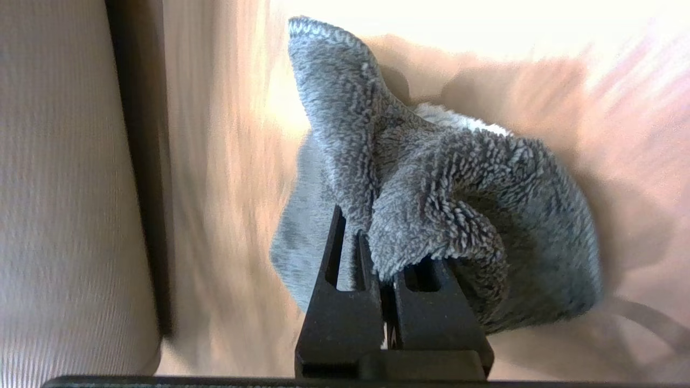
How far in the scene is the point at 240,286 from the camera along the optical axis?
0.286m

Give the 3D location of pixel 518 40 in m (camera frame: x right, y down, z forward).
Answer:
(0.062, -0.056, 0.125)

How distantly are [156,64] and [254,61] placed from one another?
0.104 m

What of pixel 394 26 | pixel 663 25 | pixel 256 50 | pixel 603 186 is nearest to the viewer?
pixel 663 25

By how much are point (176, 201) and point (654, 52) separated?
32.2cm

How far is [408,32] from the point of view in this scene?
14.6cm

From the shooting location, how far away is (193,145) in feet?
0.859

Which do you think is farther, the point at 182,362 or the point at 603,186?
the point at 182,362

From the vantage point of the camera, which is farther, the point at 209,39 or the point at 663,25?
the point at 209,39

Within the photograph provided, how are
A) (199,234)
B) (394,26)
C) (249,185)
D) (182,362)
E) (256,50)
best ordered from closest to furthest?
(394,26) < (256,50) < (249,185) < (199,234) < (182,362)

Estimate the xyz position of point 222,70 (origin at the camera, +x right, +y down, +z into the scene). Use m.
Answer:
(-0.077, -0.077, 0.217)

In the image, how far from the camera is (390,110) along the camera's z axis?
118mm

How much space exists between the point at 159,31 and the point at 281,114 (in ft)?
0.394

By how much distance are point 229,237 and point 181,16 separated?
158mm

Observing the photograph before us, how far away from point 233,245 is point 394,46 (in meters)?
0.195

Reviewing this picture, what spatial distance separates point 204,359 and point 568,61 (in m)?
0.428

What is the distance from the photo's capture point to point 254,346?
30.3 cm

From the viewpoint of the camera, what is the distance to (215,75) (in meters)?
0.223

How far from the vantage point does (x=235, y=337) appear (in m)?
0.322

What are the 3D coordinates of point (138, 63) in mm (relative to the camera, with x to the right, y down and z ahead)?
(-160, -100, 265)

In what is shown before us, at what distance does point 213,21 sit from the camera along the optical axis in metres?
0.208

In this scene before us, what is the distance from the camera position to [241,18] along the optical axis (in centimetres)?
19.5

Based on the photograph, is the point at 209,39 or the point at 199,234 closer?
the point at 209,39
